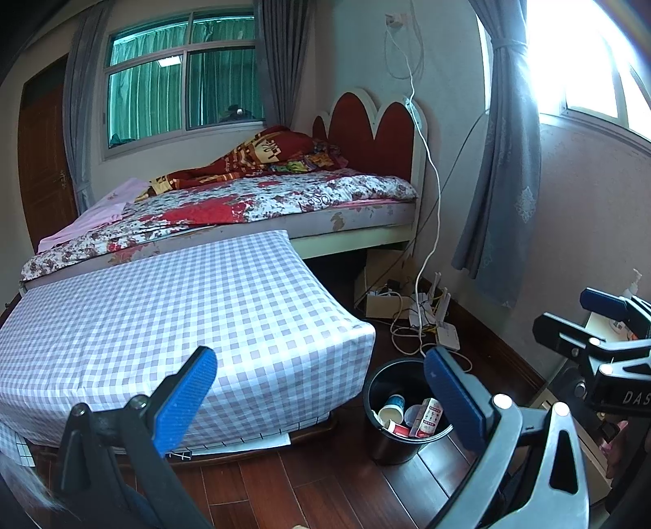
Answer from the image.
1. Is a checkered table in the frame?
Yes.
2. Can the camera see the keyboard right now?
No.
